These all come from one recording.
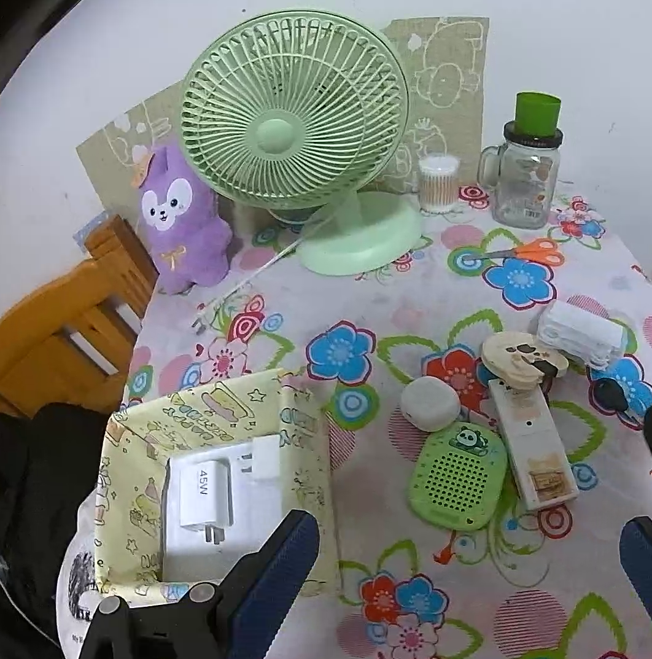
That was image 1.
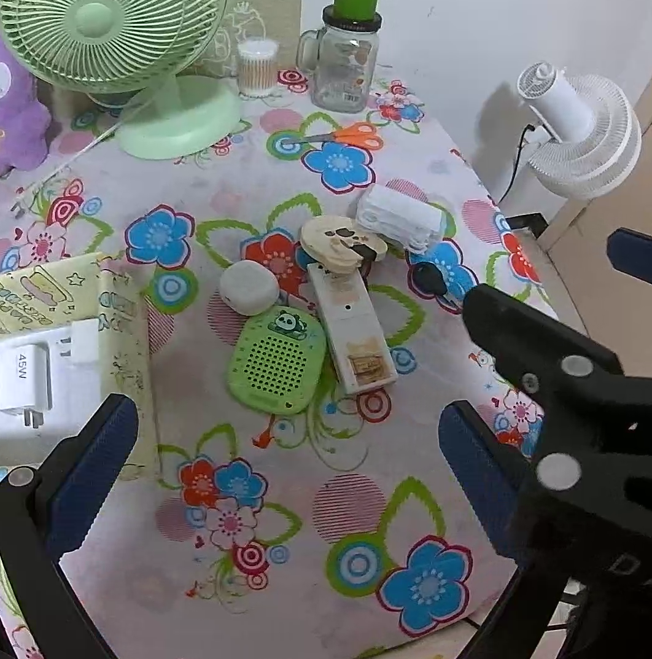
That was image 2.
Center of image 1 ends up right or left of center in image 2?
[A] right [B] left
[B] left
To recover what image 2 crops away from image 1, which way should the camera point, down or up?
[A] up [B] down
[A] up
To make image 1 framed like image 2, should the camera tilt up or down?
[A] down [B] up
[A] down
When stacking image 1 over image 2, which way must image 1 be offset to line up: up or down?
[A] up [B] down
[A] up
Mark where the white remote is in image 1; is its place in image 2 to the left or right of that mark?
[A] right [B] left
[B] left
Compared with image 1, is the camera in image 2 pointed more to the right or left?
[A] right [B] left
[A] right
